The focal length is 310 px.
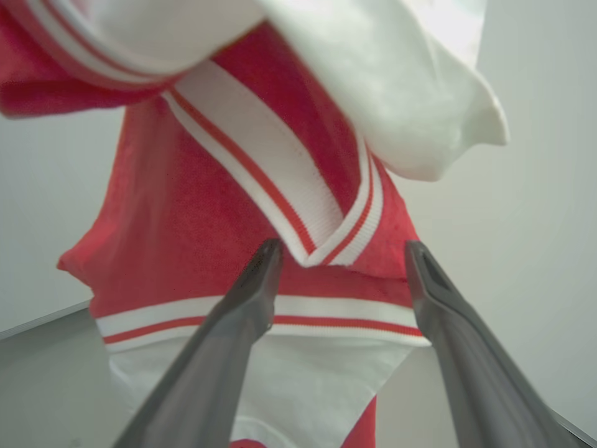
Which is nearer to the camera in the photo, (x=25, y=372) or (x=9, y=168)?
(x=9, y=168)

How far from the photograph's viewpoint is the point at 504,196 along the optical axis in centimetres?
49.3

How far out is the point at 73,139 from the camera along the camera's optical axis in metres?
0.497

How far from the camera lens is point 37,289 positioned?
1.877ft

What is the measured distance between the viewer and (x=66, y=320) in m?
0.682

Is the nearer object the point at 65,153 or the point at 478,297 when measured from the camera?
the point at 65,153

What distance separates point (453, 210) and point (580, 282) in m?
0.232

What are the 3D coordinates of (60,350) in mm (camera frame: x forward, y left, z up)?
(627, 459, -243)

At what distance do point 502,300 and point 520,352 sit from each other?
107mm

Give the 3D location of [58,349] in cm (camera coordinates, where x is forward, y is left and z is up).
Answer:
(62.9, 46.2, -24.3)

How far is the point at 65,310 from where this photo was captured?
62.7cm

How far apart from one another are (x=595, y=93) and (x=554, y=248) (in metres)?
0.239

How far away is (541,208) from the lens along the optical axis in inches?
17.91

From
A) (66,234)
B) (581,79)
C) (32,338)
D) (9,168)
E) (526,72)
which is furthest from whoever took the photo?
(32,338)

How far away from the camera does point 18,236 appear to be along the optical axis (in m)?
0.513

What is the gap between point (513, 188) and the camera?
0.478 m

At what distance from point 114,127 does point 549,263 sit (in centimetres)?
75.5

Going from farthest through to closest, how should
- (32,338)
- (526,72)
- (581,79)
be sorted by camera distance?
1. (32,338)
2. (526,72)
3. (581,79)

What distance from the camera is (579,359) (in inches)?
18.30

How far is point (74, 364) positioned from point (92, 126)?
1.442 ft

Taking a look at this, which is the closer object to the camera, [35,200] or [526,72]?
[526,72]

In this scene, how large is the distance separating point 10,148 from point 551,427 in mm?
619

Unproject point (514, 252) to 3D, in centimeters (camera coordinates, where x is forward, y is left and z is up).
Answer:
(50.3, -38.4, -5.1)
